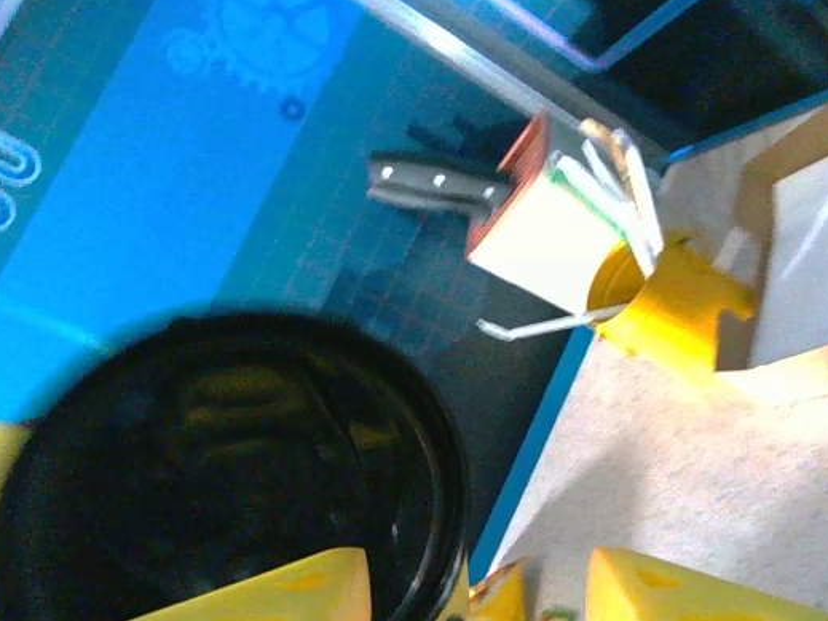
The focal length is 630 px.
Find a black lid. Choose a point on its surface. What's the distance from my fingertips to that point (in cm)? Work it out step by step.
Where the fingertips would meet: at (477, 580), depth ≈ 9.3 cm
Black lid: at (244, 444), depth ≈ 12.5 cm
Ahead = object depth - fingertip depth = 12.5 - 9.3 = 3.2 cm
Right of the fingertips ≈ -4.6 cm
Down from the fingertips ≈ -1.5 cm
Total distance = √(ahead² + right² + down²) = √(3.2² + (-4.6)² + (-1.5)²) = 5.8 cm
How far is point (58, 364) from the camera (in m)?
0.641
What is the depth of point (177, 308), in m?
0.677
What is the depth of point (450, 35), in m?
0.739
